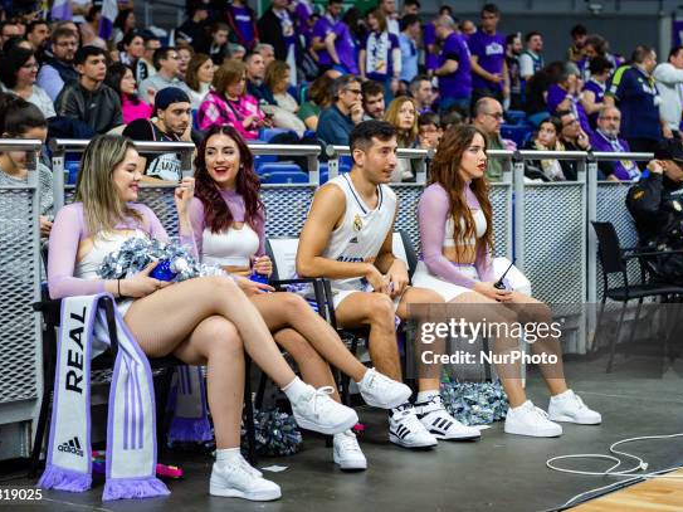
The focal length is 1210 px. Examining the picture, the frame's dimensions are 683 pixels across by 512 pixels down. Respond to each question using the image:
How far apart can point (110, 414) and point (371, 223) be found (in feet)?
5.91

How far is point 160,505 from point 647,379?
398 centimetres

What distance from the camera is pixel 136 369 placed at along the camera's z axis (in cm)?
456

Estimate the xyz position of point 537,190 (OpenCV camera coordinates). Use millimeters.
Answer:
(1261, -420, 7778)

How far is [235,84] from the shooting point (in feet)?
27.9

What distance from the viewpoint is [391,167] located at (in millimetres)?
5864

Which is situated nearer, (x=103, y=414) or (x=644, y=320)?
(x=103, y=414)

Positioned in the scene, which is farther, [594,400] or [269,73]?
[269,73]

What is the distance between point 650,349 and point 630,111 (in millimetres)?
3934

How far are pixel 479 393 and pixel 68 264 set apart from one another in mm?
2346

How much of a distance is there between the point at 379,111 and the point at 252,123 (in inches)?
36.0

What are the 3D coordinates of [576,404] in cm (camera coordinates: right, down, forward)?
(117, 74, 601)

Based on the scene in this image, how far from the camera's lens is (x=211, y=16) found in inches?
484

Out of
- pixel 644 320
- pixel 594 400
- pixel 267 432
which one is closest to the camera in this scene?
pixel 267 432

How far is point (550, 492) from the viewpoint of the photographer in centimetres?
461

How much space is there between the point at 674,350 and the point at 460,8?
12.4 metres

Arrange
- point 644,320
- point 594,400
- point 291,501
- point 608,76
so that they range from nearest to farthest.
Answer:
point 291,501
point 594,400
point 644,320
point 608,76

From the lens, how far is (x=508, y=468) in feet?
16.5

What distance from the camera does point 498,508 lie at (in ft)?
14.3

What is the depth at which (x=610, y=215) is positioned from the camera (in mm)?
8577

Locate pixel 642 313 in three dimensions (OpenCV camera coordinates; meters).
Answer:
(2.20, 0.42, 8.84)

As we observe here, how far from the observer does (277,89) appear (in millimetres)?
10115
